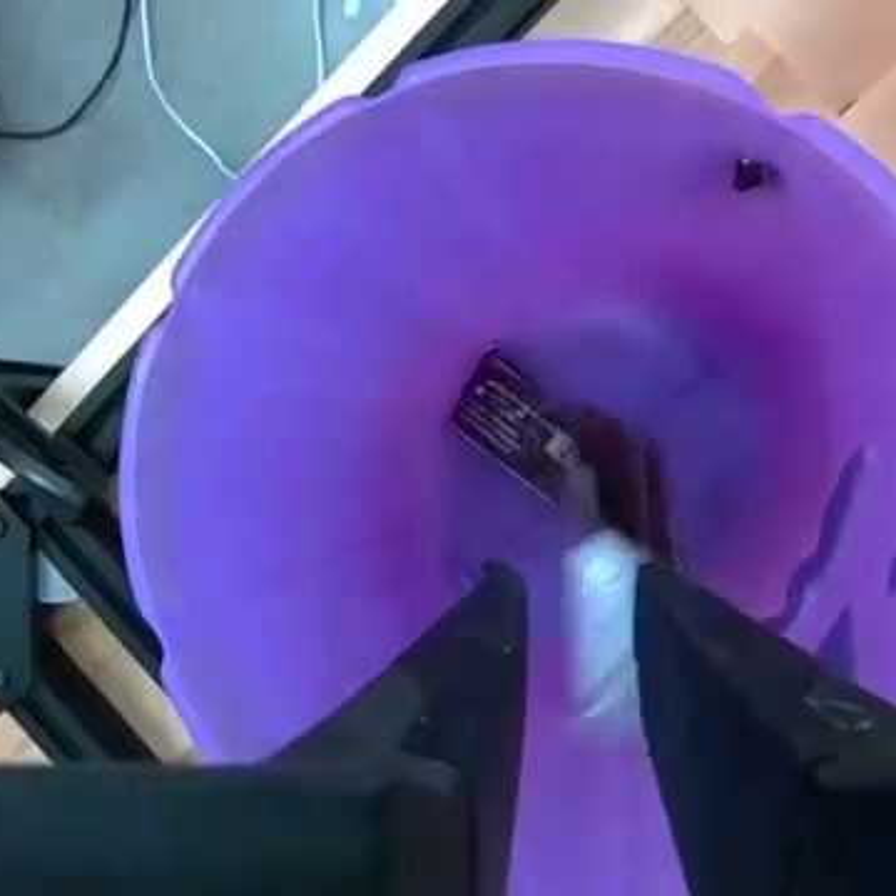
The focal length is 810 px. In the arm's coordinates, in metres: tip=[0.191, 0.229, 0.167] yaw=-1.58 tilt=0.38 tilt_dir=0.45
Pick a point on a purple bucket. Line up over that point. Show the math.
Purple bucket: pixel (327, 297)
Where the gripper would land: (624, 511)
Offset right in the picture ≈ -0.069 m
Offset up in the picture ≈ 0.056 m
Picture right, in the arm's axes = (cos(yaw), sin(yaw)) = (cos(-1.58), sin(-1.58)) = (-0.009, -1.000)
Picture up, in the arm's axes = (-sin(yaw), cos(yaw)) = (1.000, -0.009)
Move = offset right × picture right + offset up × picture up = -0.069 × (-0.009, -1.000) + 0.056 × (1.000, -0.009) = (0.057, 0.068) m
Target = tip + move = (0.191, 0.229) + (0.057, 0.068) = (0.248, 0.297) m
Distance to move = √(0.057² + 0.068²) = 0.089 m
Lined up before the move (within 0.02 m)? 0.089 ≥ 0.02, so no
